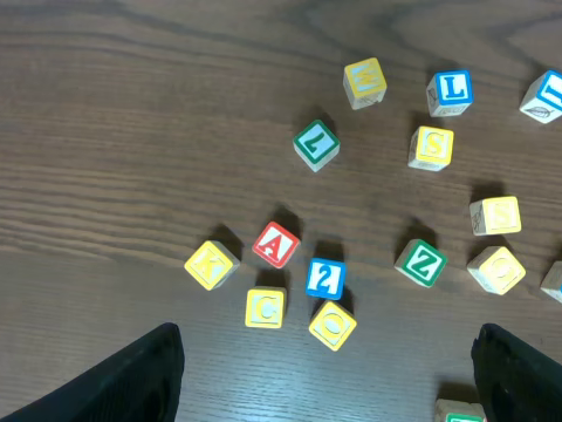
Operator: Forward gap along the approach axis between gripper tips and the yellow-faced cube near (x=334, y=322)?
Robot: about 16.7cm
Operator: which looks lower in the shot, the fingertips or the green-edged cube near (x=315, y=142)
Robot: the fingertips
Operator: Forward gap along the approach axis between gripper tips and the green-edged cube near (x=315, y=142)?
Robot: about 24.7cm
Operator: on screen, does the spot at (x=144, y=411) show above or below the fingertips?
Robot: below
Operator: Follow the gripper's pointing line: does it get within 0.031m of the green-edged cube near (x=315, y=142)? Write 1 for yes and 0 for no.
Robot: 1
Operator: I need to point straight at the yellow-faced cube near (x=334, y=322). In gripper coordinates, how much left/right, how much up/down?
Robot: right 0.8cm; down 14.5cm
